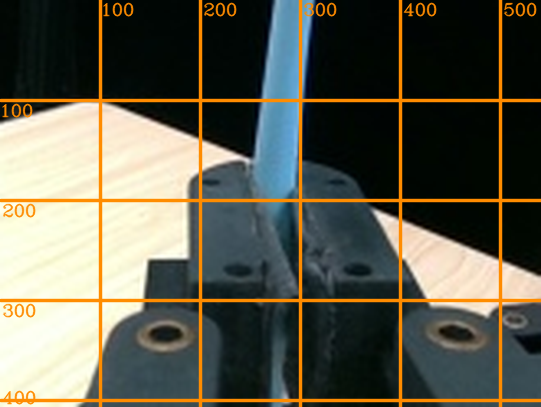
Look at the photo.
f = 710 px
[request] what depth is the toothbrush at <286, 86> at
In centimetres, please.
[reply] 9.6
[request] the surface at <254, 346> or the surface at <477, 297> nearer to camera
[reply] surface at <254, 346>
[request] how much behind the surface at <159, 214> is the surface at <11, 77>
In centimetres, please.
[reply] 92.5
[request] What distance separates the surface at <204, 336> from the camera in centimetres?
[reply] 7.2
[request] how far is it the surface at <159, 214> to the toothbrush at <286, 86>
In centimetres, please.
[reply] 39.0
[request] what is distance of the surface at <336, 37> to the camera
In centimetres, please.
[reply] 113.7
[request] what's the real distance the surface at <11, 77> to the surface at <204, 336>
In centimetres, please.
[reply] 145.5
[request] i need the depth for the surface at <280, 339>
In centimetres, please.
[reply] 8.5
